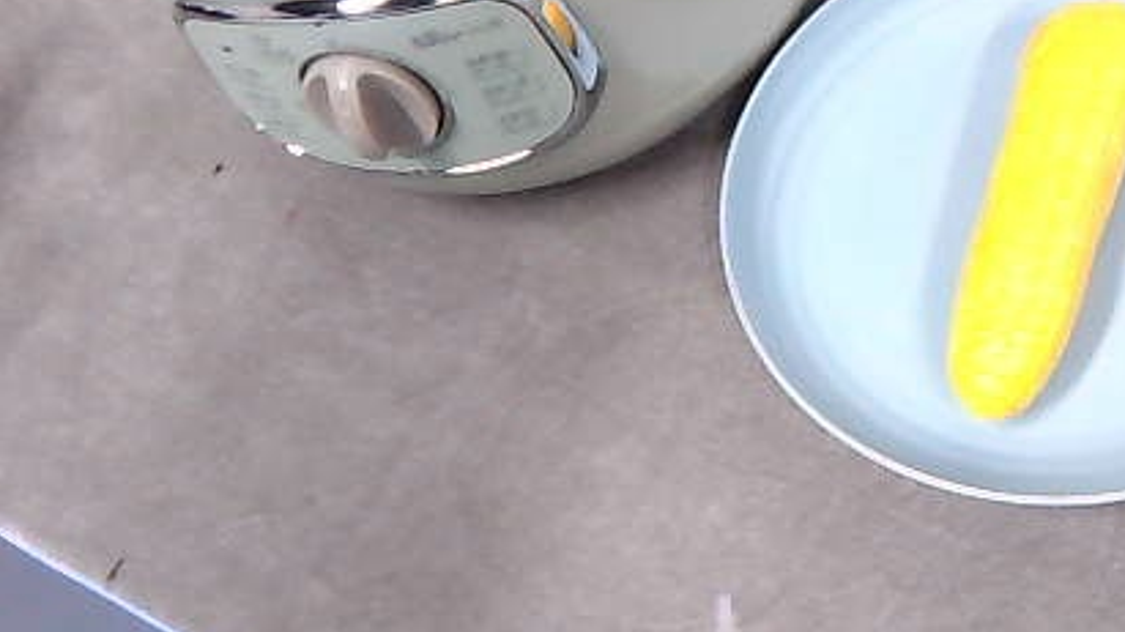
1. To hold on to the corn for as long as possible while panning, which way should the camera go, right or left?
(A) right
(B) left
A
2. Would lifting the corn straight up in the picture leave it on the right side of the image?
(A) no
(B) yes
B
